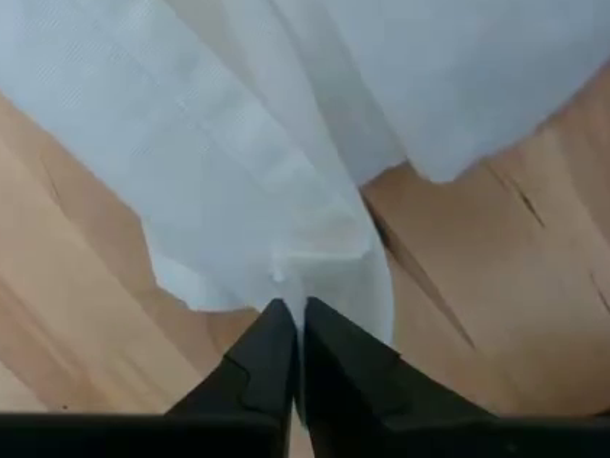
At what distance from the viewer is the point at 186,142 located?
5.07 inches

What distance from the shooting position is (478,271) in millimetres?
148

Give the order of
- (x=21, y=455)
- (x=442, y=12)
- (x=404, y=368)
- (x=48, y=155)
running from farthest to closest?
1. (x=48, y=155)
2. (x=442, y=12)
3. (x=404, y=368)
4. (x=21, y=455)

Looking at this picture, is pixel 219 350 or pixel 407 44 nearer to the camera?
pixel 407 44

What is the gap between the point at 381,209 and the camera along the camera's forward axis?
144 millimetres

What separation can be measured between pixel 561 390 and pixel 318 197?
102 millimetres

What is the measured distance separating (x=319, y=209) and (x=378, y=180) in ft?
0.082

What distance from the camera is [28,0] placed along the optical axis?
119mm

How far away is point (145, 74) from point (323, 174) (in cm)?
5.5

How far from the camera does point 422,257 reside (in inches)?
5.80

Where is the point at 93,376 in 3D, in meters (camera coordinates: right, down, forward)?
(-0.079, 0.055, 0.167)

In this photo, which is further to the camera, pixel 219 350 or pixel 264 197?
pixel 219 350

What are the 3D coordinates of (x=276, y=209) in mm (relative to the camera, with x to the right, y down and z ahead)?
(-8, -5, 129)

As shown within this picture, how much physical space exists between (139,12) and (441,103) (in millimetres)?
84

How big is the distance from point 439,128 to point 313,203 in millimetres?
41

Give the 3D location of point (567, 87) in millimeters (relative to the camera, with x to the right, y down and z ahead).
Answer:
(68, -37, 131)

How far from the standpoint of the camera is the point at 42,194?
148 millimetres

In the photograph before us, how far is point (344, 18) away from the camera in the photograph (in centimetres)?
12.4

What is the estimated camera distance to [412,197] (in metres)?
0.143

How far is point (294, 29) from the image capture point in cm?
12.5

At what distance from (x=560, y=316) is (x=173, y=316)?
122 millimetres

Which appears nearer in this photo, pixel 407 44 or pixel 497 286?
pixel 407 44

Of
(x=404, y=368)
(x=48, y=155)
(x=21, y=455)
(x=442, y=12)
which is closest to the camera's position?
(x=21, y=455)
